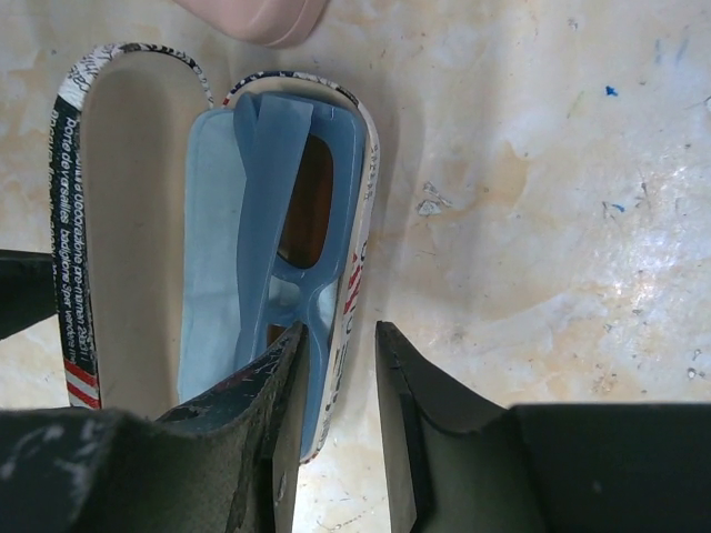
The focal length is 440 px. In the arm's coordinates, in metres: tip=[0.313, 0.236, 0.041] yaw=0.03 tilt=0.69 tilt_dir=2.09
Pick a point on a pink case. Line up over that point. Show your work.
Pink case: at (270, 22)
Where the gripper would land: (357, 316)
Gap right in the picture ~ -0.022 m
Gap up in the picture ~ 0.096 m
Picture right, in the arm's axes = (cos(yaw), sin(yaw)) = (cos(0.03), sin(0.03)) = (1.000, 0.030)
Picture up, in the arm's axes = (-sin(yaw), cos(yaw)) = (-0.030, 1.000)
Move = gap right * picture right + gap up * picture up = -0.022 * (1.000, 0.030) + 0.096 * (-0.030, 1.000) = (-0.025, 0.095) m
Goal = tip + move = (0.313, 0.236) + (-0.025, 0.095) = (0.288, 0.331) m
Length of the move = sqrt((-0.025)**2 + 0.095**2) = 0.098 m
Lined up already (within 0.02 m)? 0.098 >= 0.02, so no
